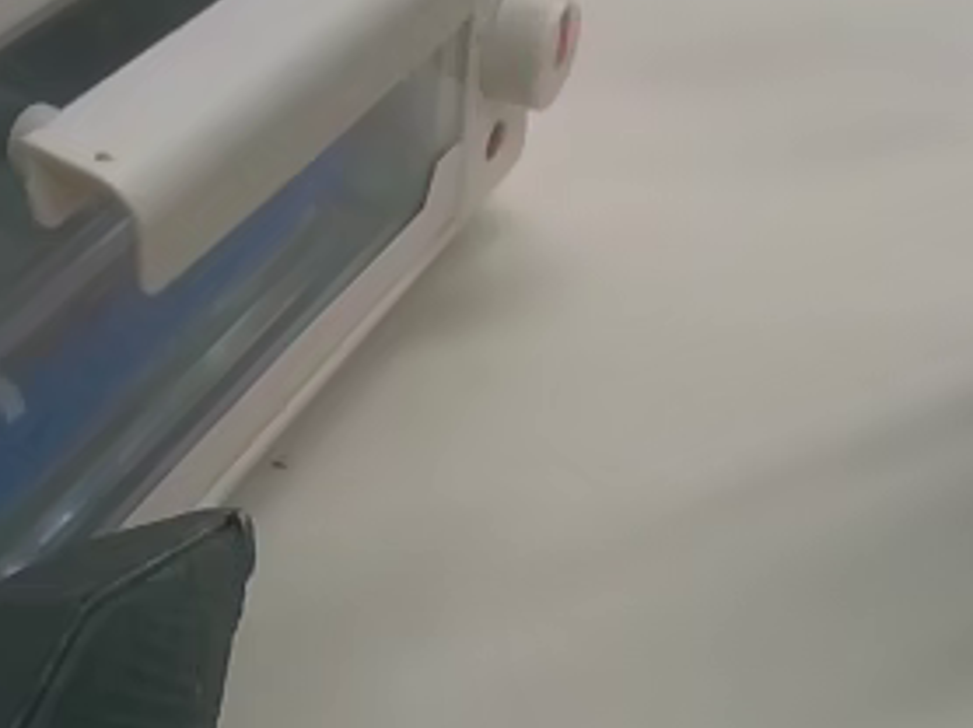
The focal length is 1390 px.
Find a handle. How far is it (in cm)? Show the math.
Pixel: (257, 68)
Edge pixels: (216, 5), (327, 144)
Apparent span = sqrt((327 - 216)^2 + (144 - 5)^2) = 178 px
Actual span: about 3.0 cm
Depth = focal length * actual span / apparent span = 1390 * 3.0 / 178 = 23.4 cm
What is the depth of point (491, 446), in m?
0.39
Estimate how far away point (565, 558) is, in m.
0.37
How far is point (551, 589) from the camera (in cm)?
36.2
